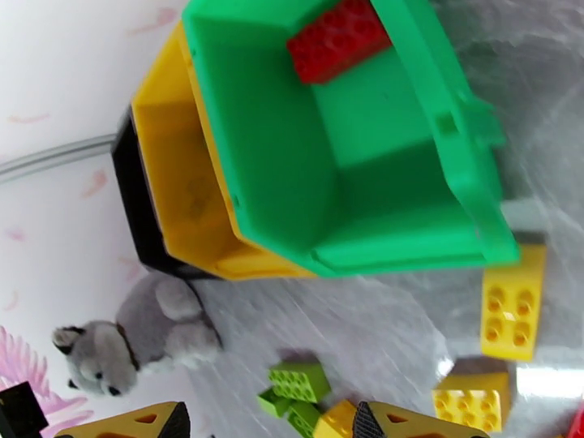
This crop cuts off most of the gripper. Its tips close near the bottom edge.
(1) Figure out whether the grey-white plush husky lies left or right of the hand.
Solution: left
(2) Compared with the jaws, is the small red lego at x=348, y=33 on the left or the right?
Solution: right
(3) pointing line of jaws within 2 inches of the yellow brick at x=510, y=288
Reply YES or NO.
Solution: NO
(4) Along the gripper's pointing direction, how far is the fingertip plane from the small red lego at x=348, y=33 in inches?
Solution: 4.9 inches
